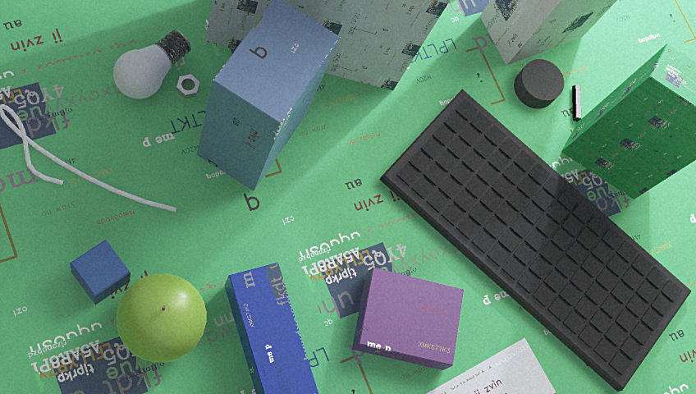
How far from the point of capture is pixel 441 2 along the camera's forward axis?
32.02 inches

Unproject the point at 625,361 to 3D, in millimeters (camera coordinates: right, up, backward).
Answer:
(260, -154, -920)

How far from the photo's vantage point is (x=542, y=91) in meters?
0.987

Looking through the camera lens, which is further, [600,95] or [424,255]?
[600,95]

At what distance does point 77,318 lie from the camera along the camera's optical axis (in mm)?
839

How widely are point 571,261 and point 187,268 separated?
0.363m

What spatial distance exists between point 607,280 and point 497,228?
11.8 cm

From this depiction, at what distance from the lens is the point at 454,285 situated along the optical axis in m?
0.924

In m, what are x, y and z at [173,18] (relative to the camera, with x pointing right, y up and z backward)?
(-0.168, 0.172, -0.947)

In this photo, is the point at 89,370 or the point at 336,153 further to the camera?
the point at 336,153

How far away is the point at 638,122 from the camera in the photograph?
88.8 cm

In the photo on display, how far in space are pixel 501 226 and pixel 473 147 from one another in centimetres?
8.4

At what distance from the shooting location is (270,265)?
850 millimetres

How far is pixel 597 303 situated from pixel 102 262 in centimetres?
45.8

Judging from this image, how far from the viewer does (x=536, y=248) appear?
93.6cm

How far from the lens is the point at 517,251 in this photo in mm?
931
